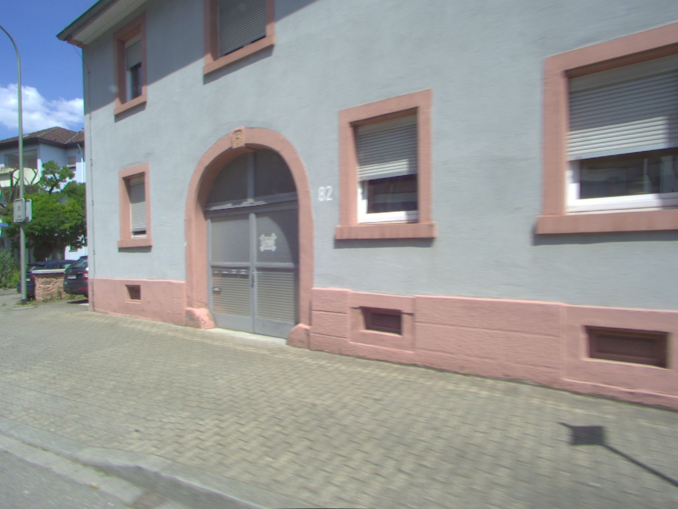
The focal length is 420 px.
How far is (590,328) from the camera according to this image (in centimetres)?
406

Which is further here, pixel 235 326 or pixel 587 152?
pixel 235 326

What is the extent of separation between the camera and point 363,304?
558 centimetres

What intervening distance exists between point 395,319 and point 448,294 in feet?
2.78

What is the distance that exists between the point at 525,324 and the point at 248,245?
483cm

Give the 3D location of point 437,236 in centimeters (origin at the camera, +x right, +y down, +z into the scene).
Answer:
(117, -20, 502)

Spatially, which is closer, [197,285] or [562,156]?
[562,156]

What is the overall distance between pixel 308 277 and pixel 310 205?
41.1 inches

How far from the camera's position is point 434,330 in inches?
196

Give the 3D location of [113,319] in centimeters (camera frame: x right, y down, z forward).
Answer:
(-504, 138, 904)

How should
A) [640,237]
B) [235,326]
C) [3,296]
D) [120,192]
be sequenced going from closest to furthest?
[640,237] < [235,326] < [120,192] < [3,296]

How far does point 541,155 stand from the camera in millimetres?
4409

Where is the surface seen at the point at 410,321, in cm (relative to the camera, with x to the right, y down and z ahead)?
(88, 80, 520)

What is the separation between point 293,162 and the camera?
252 inches

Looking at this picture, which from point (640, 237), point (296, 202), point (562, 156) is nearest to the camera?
point (640, 237)

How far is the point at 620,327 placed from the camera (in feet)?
12.9

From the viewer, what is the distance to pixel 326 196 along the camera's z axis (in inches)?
237

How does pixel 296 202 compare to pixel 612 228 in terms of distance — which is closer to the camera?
pixel 612 228

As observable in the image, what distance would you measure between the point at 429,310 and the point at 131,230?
25.3 ft

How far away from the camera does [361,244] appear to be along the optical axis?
5.67 meters

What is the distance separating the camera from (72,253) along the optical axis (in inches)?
1259

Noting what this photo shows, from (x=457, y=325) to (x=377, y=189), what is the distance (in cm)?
230

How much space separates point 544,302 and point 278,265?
413 cm
